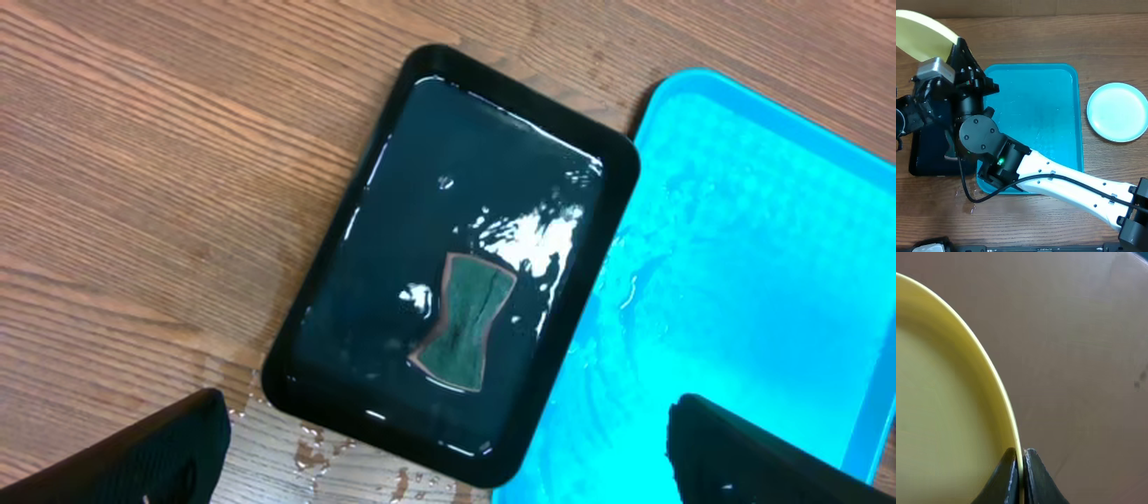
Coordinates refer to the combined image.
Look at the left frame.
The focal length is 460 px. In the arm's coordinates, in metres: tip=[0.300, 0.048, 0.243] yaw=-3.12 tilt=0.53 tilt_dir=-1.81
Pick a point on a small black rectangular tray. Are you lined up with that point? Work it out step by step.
Small black rectangular tray: at (406, 182)
Spot straight below the gripper: (399, 313)
Error right in the image ≈ 0.005 m
Error up in the image ≈ 0.099 m
Image right, in the arm's axes = (cos(yaw), sin(yaw)) = (cos(-3.12), sin(-3.12)) = (-1.000, -0.022)
Image up, in the arm's axes = (-sin(yaw), cos(yaw)) = (0.022, -1.000)
Move = error right × image right + error up × image up = 0.005 × (-1.000, -0.022) + 0.099 × (0.022, -1.000) = (-0.003, -0.099) m
New position = tip + move = (0.300, 0.048) + (-0.003, -0.099) = (0.297, -0.051) m
Distance to move = √((-0.003)² + (-0.099)²) = 0.099 m
Lined up (within 0.02 m)? 0.099 ≥ 0.02, so no
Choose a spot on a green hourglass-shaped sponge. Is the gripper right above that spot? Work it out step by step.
Green hourglass-shaped sponge: at (465, 321)
Spot straight below the gripper: (399, 313)
Error right in the image ≈ 0.047 m
Error up in the image ≈ -0.003 m
Image right, in the arm's axes = (cos(yaw), sin(yaw)) = (cos(-3.12), sin(-3.12)) = (-1.000, -0.022)
Image up, in the arm's axes = (-sin(yaw), cos(yaw)) = (0.022, -1.000)
Move = error right × image right + error up × image up = 0.047 × (-1.000, -0.022) + (-0.003) × (0.022, -1.000) = (-0.047, 0.002) m
New position = tip + move = (0.300, 0.048) + (-0.047, 0.002) = (0.253, 0.050) m
Distance to move = √((-0.047)² + 0.002²) = 0.047 m
Lined up (within 0.02 m)? 0.047 ≥ 0.02, so no
